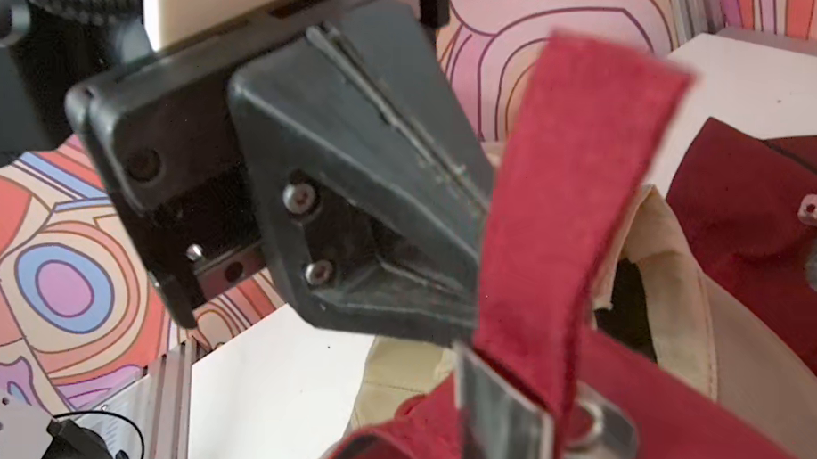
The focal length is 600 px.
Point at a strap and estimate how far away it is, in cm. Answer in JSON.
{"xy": [580, 180], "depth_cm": 6.4}
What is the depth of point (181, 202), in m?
0.145
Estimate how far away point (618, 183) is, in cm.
6.2
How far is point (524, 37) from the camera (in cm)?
69.7
